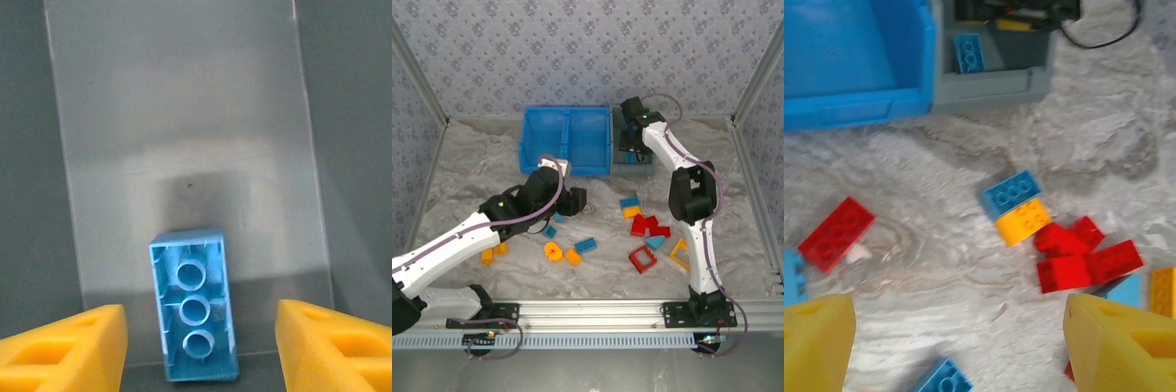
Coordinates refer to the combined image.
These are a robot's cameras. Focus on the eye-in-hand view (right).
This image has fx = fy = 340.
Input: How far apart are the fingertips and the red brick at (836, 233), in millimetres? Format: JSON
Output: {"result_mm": 226}
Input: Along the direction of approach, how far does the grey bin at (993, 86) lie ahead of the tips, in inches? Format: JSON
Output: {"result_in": 12.3}
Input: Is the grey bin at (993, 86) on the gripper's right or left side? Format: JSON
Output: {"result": "right"}
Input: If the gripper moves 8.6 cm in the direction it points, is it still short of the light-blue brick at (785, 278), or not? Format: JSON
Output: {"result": true}
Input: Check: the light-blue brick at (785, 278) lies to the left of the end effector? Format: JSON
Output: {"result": true}
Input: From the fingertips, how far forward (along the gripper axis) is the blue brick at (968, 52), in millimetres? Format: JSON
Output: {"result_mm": 375}
